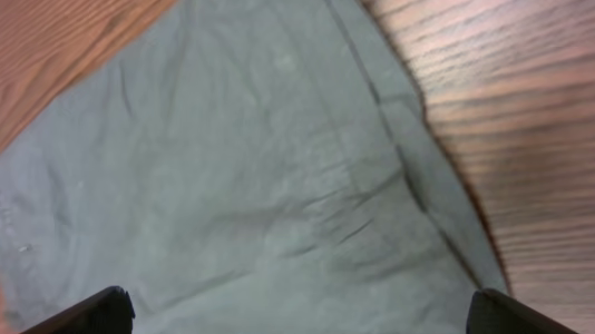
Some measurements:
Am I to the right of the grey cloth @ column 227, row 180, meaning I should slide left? Yes.
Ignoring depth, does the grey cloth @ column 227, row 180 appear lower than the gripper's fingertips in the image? No.
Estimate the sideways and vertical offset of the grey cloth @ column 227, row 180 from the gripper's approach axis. 5.6 centimeters to the left, 4.7 centimeters down.
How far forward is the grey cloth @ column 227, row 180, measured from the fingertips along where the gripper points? 17.6 centimeters.
